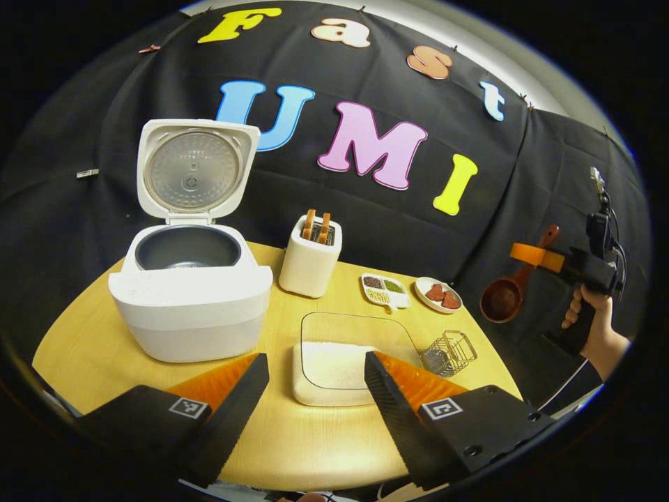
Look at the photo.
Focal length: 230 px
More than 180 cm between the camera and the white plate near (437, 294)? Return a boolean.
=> False
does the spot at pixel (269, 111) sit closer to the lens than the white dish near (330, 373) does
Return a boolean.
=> False
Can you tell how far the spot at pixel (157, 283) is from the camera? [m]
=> 0.202 m
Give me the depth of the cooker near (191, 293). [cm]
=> 21.7 cm
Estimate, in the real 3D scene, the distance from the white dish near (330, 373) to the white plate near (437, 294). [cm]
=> 57.2 cm
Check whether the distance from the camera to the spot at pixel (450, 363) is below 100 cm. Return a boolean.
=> True
